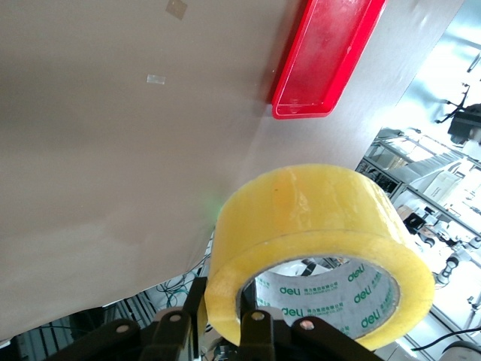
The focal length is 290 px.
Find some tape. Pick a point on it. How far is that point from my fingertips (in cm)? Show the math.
Where the fingertips would meet: at (224, 293), depth: about 16.4 cm
Tape: at (318, 210), depth: about 11.6 cm
Ahead = object depth - fingertip depth = 11.6 - 16.4 = -4.8 cm
Right of the fingertips: about 4.0 cm
Down from the fingertips: about -5.1 cm
Distance = sqrt(ahead^2 + right^2 + down^2) = sqrt((-4.8)^2 + 4.0^2 + (-5.1)^2) = 8.1 cm
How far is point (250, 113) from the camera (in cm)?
69.6
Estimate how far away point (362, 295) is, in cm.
16.9
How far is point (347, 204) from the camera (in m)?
0.119
